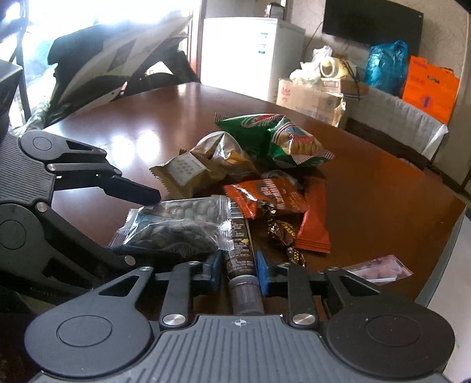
I'm curious how wide the tan packet located at (188, 173) is. [cm] Number only.
=> 5.5
What distance separates the blue bag located at (386, 65) from the camera in cm? Number only.
=> 112.1
Compute the depth of the green chip bag located at (272, 138) in camera coordinates. [cm] Number only.
=> 23.8
What distance is the tan packet located at (188, 173) from the camera at in cm? Number only.
=> 21.4
Measure the straight-line distance from the blue bag located at (386, 65) to the tan packet located at (188, 173). [cm] Number only.
=> 173.6
